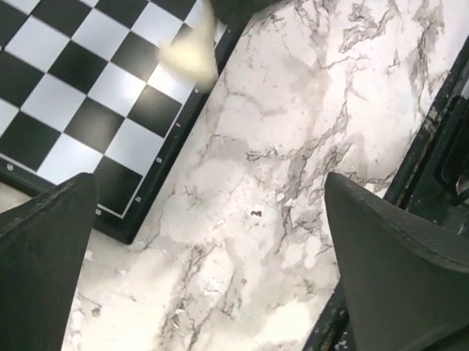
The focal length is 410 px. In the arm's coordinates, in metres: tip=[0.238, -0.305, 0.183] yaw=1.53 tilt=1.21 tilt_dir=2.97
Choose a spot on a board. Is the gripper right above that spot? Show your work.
Board: pixel (2, 64)
Where the gripper would land: (145, 221)
Offset right in the image ≈ -0.104 m
Offset up in the image ≈ 0.102 m
Image right, in the arm's axes = (cos(yaw), sin(yaw)) = (cos(1.53), sin(1.53)) = (0.041, 0.999)
Image up, in the arm's axes = (-sin(yaw), cos(yaw)) = (-0.999, 0.041)
Move = offset right × image right + offset up × image up = -0.104 × (0.041, 0.999) + 0.102 × (-0.999, 0.041) = (-0.106, -0.100) m
Target = tip + move = (0.238, -0.305) + (-0.106, -0.100) = (0.132, -0.405) m
Distance to move = √((-0.106)² + (-0.100)²) = 0.146 m
Lined up (within 0.02 m)? 0.146 ≥ 0.02, so no
